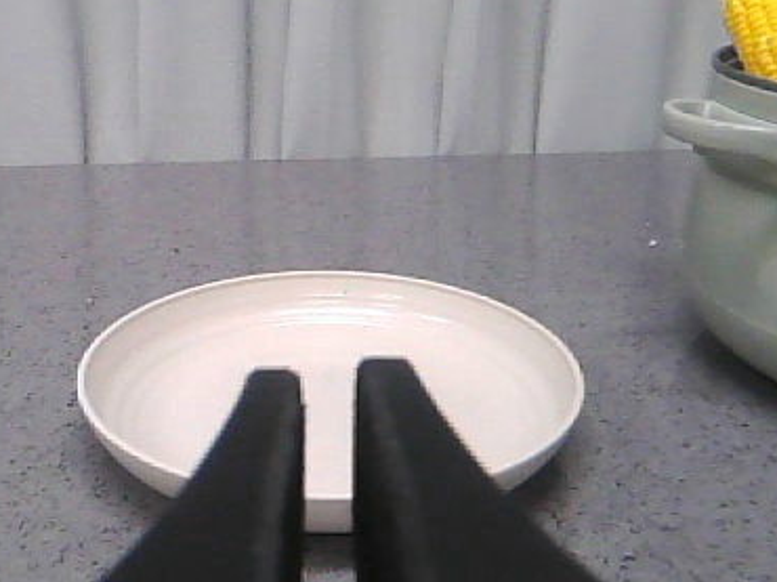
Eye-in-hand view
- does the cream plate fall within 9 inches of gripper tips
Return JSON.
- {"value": false}
